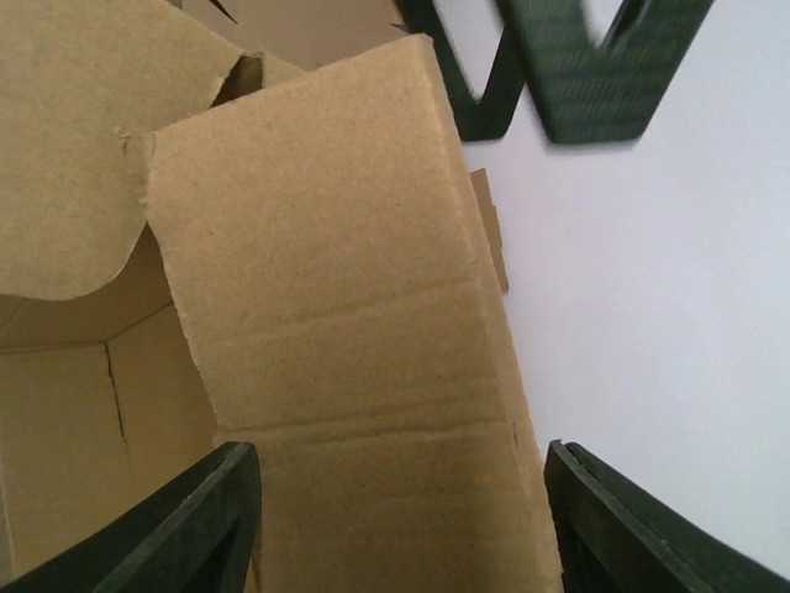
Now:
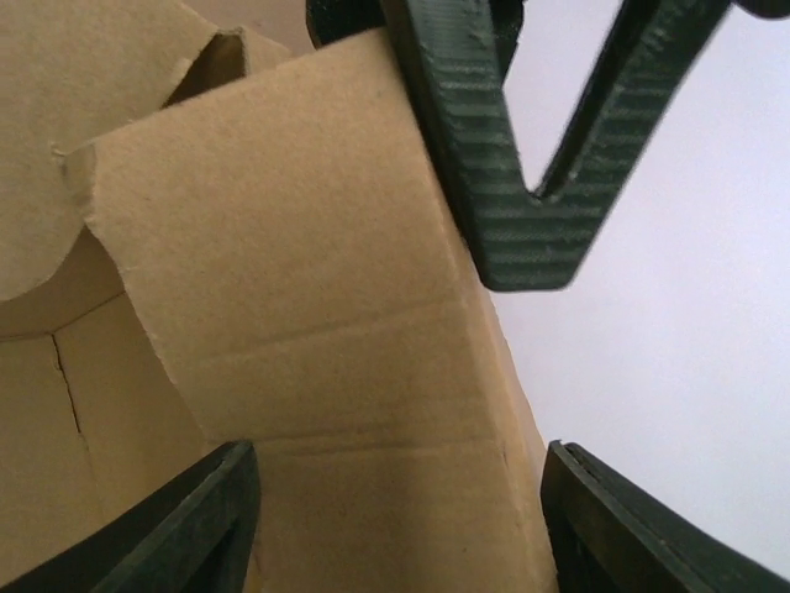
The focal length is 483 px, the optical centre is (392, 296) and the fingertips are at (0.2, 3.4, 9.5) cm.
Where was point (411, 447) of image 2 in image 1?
[422, 431]
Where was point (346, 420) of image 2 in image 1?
[359, 403]
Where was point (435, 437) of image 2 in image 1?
[446, 420]
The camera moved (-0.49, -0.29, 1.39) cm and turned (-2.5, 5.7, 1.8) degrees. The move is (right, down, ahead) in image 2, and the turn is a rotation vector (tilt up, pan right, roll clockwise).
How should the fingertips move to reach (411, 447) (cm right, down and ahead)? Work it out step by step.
In image 1: (422, 431)
Lens distortion: small
With the camera's turn undone = (422, 431) rotated by (2.5, -5.7, -1.8) degrees = (378, 408)
Shift in y = 408 - 447 = -39 px
Pixels from centre = 408 - 296 = 112 px
Depth = (focal length * move down - pixels from centre * move ahead) / shift = (483 * (-0.29) - 112 * 1.39) / (-39) = (-140.07 - 155.68) / (-39) = -295.75 / (-39) = 7.6 cm
Right of the camera = (x - centre x) * depth / focal length = (411 - 392) * 7.6 / 483 = 0.3 cm
Down from the camera = (y - centre y) * depth / focal length = (447 - 296) * 7.6 / 483 = 2.4 cm
Offset = (right, down, depth) - fingertips = (0.3, 2.4, 7.6) - (0.2, 3.4, 9.5) = (0.1, -1.0, -1.9) cm
If I closed now, would that point be between the fingertips? maybe
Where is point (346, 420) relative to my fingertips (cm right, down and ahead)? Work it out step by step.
In image 1: (359, 403)
Lens distortion: small
With the camera's turn undone = (359, 403) rotated by (2.5, -5.7, -1.8) degrees = (314, 384)
Shift in y = 384 - 420 = -36 px
Pixels from centre = 384 - 296 = 88 px
Depth = (focal length * move down - pixels from centre * move ahead) / shift = (483 * (-0.29) - 88 * 1.39) / (-36) = (-140.07 - 122.32) / (-36) = -262.39 / (-36) = 7.3 cm
Right of the camera = (x - centre x) * depth / focal length = (346 - 392) * 7.3 / 483 = -0.7 cm
Down from the camera = (y - centre y) * depth / focal length = (420 - 296) * 7.3 / 483 = 1.9 cm
Offset = (right, down, depth) - fingertips = (-0.7, 1.9, 7.3) - (0.2, 3.4, 9.5) = (-0.9, -1.5, -2.2) cm
If I closed now, would that point be between the fingertips? no
